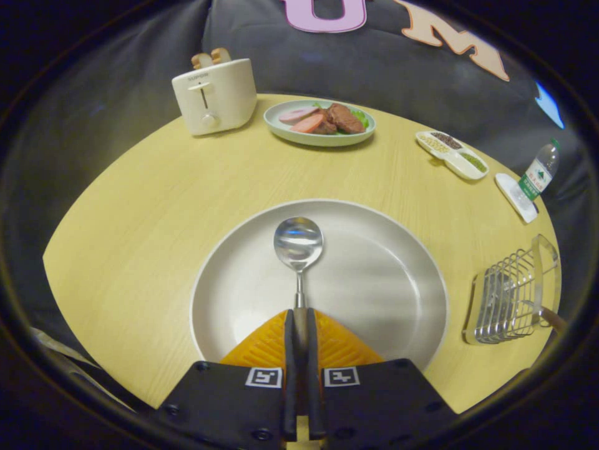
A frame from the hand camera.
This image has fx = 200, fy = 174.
distance from camera to the spot at pixel x=326, y=139 = 0.288 metres
pixel of the white plate = x=392, y=294
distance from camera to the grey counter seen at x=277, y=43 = grey counter not found
farther object (the spot at pixel x=168, y=102 | the spot at pixel x=146, y=316) = the spot at pixel x=168, y=102
spoon pixel = x=299, y=245
